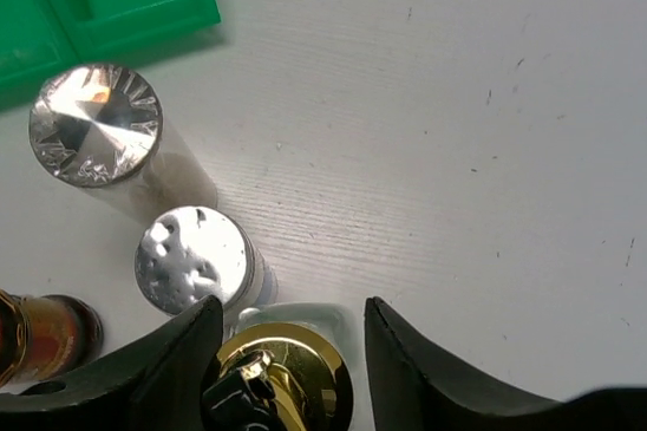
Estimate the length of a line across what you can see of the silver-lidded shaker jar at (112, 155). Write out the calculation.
Real span ≈ 5.9 cm
Edges: (68, 184), (167, 120)
Span in the image = √((167 − 68)² + (184 − 120)²) = 118 px
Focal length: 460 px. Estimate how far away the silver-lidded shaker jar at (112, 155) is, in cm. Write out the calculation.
Depth = focal length × real span ÷ span in the image = 460 × 5.9 ÷ 118 = 23.0 cm
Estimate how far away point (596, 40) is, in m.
0.407
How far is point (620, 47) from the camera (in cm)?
40.5
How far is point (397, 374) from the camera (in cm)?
9.3
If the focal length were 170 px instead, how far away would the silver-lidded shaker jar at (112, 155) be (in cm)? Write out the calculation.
Depth = focal length × real span ÷ span in the image = 170 × 5.9 ÷ 118 = 8.5 cm
